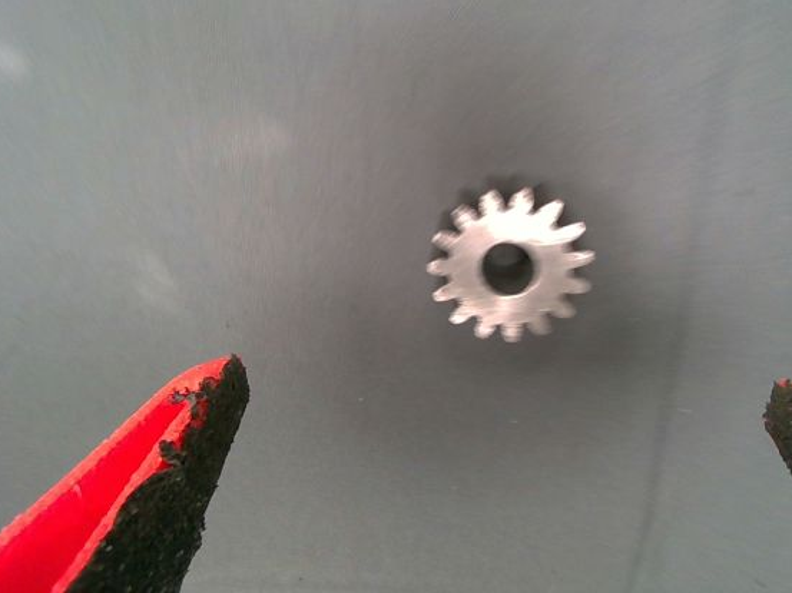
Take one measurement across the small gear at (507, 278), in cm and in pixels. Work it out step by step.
Real span ≈ 3.8 cm
Opposite edges: (500, 330), (521, 190)
Span in pixels = √((521 - 500)² + (330 - 190)²) = 142 px
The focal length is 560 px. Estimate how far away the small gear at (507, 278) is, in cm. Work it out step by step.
Distance = focal length · real span / span in pixels = 560 · 3.8 / 142 = 15.0 cm
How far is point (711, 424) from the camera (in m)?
0.183
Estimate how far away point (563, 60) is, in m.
0.150
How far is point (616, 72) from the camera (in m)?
0.150
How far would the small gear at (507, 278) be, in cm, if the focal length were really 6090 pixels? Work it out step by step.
Distance = focal length · real span / span in pixels = 6090 · 3.8 / 142 = 163.0 cm
